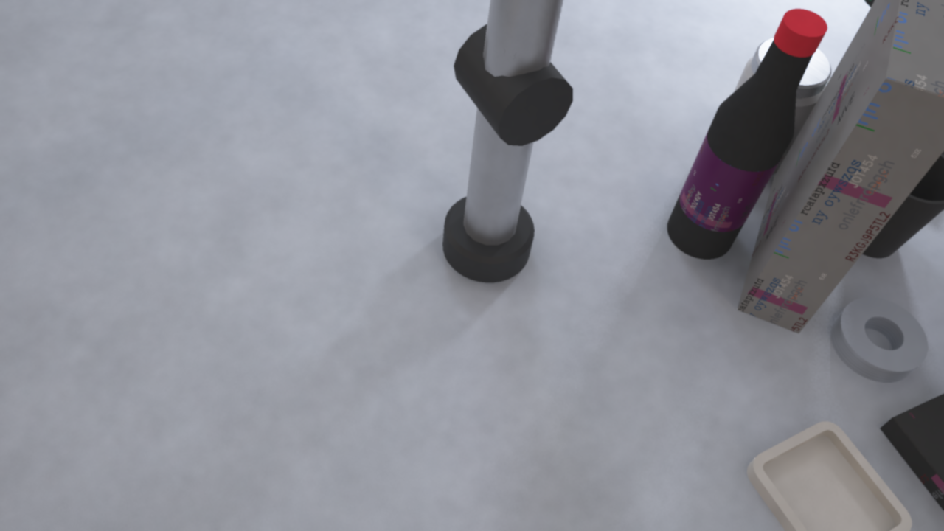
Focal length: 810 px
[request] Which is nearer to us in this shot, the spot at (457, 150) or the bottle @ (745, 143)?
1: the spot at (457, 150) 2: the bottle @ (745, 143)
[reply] 2
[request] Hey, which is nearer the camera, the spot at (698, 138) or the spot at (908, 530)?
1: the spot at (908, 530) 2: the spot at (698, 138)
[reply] 1
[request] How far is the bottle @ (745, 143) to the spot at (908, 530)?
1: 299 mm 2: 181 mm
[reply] 1
